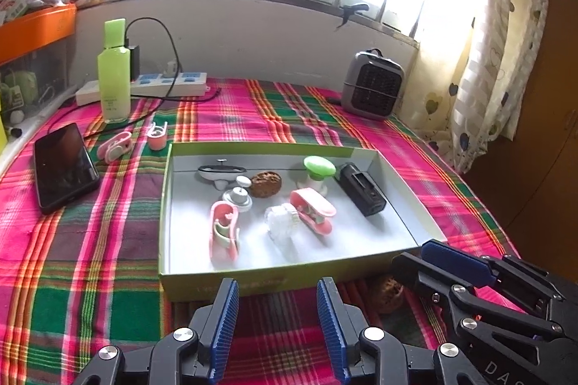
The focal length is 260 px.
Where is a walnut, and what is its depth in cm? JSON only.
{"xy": [266, 183], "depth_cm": 22.6}
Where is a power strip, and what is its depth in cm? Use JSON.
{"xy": [192, 83], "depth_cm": 37.8}
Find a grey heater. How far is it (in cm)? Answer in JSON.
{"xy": [373, 81], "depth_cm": 41.4}
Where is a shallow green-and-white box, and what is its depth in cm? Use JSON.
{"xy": [361, 245], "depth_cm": 22.6}
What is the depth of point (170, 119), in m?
0.315
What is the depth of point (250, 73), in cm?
56.3
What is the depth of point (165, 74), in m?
0.381
